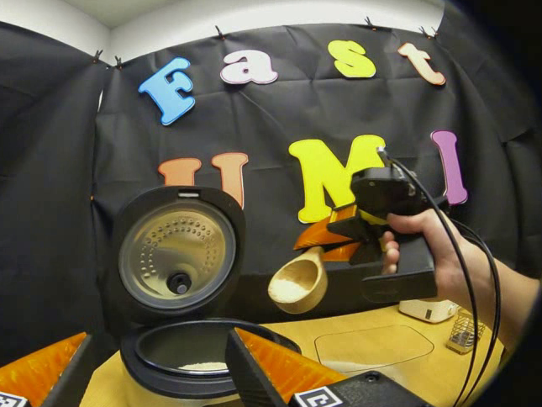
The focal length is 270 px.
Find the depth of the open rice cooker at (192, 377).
23.0cm
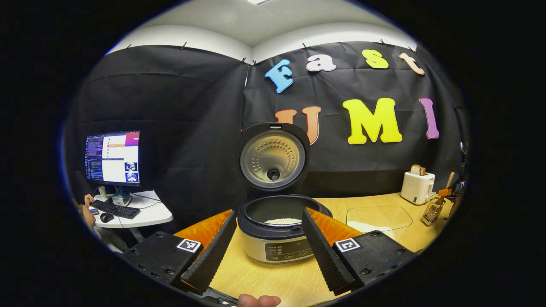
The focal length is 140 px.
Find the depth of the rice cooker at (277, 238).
20.7cm
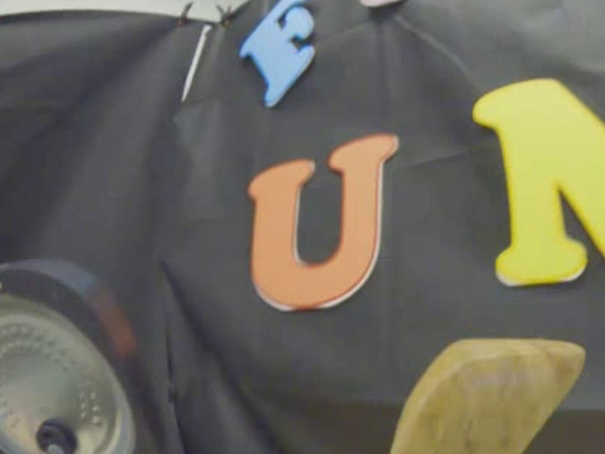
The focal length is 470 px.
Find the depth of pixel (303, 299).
81.3cm
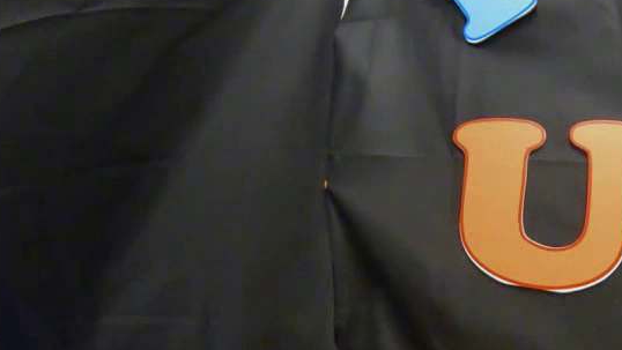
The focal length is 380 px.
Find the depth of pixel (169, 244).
67.1cm
